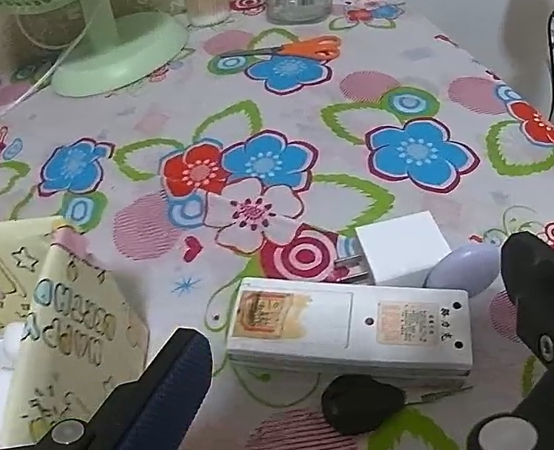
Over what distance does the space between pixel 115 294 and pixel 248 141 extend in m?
0.183

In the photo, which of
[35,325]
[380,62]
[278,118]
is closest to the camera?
[35,325]

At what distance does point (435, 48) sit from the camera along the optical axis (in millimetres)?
438

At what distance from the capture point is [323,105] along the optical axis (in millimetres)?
387

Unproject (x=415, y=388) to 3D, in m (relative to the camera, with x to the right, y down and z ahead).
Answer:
(0.065, 0.081, 0.215)

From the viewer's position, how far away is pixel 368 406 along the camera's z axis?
20.8 centimetres

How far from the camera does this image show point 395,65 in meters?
0.420

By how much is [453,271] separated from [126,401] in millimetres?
180

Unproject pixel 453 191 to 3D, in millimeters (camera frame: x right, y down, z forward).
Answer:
(117, -22, 299)

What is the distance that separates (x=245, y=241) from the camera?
0.297 meters

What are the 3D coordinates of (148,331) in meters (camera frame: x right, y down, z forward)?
(-0.076, 0.061, 0.264)

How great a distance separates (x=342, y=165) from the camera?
1.089 ft

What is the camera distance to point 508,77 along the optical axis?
0.817 metres

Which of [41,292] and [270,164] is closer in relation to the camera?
[41,292]

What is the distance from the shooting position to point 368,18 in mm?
503

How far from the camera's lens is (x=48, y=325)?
0.164m

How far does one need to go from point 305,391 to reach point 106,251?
0.168 metres

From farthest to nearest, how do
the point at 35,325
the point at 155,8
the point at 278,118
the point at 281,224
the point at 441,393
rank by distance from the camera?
the point at 155,8 > the point at 278,118 > the point at 281,224 > the point at 441,393 > the point at 35,325

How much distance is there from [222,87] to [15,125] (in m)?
0.242

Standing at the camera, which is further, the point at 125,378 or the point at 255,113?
the point at 255,113

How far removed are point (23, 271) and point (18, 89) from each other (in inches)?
16.34

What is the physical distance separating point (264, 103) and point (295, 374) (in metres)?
0.247

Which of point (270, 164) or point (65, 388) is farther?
point (270, 164)
